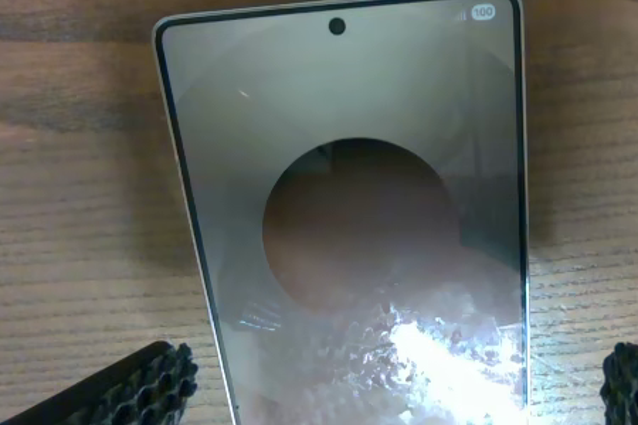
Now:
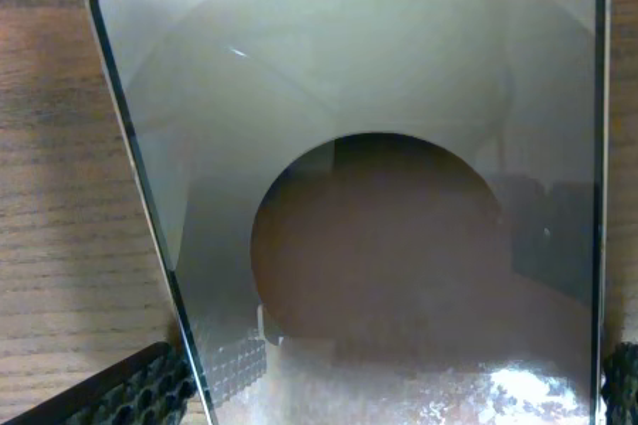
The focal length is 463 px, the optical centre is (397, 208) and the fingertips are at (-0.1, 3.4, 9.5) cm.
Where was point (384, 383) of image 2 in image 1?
[363, 334]
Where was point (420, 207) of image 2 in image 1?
[393, 195]
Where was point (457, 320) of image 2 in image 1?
[422, 285]
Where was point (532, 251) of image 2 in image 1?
[474, 228]
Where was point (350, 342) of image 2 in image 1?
[338, 302]
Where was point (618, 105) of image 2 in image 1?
[539, 123]
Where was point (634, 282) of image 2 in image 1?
[557, 259]
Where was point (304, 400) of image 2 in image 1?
[299, 349]
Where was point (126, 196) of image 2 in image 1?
[166, 185]
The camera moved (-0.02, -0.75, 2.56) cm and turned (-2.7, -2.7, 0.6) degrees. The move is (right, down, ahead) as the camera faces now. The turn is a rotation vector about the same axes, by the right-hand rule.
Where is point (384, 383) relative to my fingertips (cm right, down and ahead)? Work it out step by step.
In image 1: (363, 334)
Lens distortion: small
With the camera's turn undone = (363, 334) rotated by (2.7, 2.7, -0.6) degrees = (386, 311)
Disparity in y = 311 − 383 = -72 px
Pixels from centre = 311 − 208 = 103 px
Depth = (focal length × move down − pixels from centre × move ahead) / disparity = (463 × (-0.75) − 103 × 2.56) / (-72) = (-347.25 − 263.68) / (-72) = -610.93 / (-72) = 8.5 cm
Right of the camera = (x − centre x) × depth / focal length = (384 − 397) × 8.5 / 463 = -0.2 cm
Down from the camera = (y − centre y) × depth / focal length = (383 − 208) × 8.5 / 463 = 3.2 cm
Offset = (right, down, depth) − fingertips = (-0.2, 3.2, 8.5) − (-0.1, 3.4, 9.5) = (-0.1, -0.2, -1.0) cm
Is that point where the fingertips would close? yes
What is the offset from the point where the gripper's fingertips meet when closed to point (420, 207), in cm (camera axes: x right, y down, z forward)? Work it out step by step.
In image 1: (393, 195)
Lens distortion: small
With the camera's turn undone = (393, 195) rotated by (2.7, 2.7, -0.6) degrees = (415, 173)
Disparity in y = 173 − 207 = -34 px
Pixels from centre = 173 − 208 = -35 px
Depth = (focal length × move down − pixels from centre × move ahead) / disparity = (463 × (-0.75) − (-35) × 2.56) / (-34) = (-347.25 − (-89.6)) / (-34) = -257.65 / (-34) = 7.6 cm
Right of the camera = (x − centre x) × depth / focal length = (420 − 397) × 7.6 / 463 = 0.4 cm
Down from the camera = (y − centre y) × depth / focal length = (207 − 208) × 7.6 / 463 = 0.0 cm
Offset = (right, down, depth) − fingertips = (0.4, 0.0, 7.6) − (-0.1, 3.4, 9.5) = (0.5, -3.4, -1.9) cm
Is that point where the fingertips would close? no
